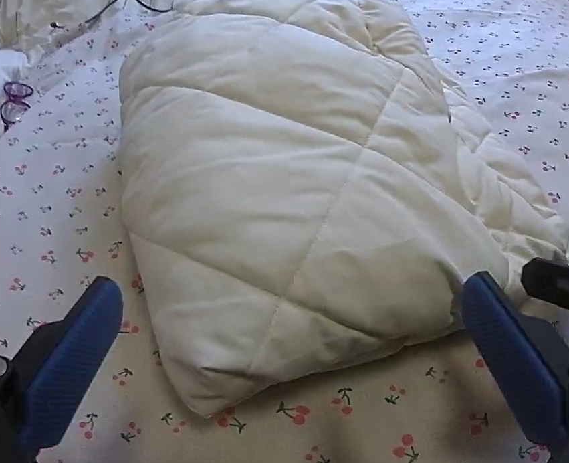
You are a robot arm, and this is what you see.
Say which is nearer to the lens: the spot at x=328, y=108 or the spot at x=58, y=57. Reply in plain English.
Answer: Of the two, the spot at x=328, y=108 and the spot at x=58, y=57, the one nearest the camera is the spot at x=328, y=108.
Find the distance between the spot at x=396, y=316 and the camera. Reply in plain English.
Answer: The estimated depth of the spot at x=396, y=316 from the camera is 172 mm.
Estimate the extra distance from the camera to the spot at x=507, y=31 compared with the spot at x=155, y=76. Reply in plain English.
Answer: How much farther the spot at x=507, y=31 is than the spot at x=155, y=76 from the camera: 268 mm.
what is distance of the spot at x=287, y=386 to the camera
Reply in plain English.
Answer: From the viewpoint of this photo, the spot at x=287, y=386 is 222 mm away.
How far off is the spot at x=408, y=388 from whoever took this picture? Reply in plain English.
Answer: From the lens, the spot at x=408, y=388 is about 217 mm away.
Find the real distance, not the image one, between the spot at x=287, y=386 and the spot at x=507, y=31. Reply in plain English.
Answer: Going straight from the spot at x=287, y=386 to the spot at x=507, y=31 covers 583 mm.
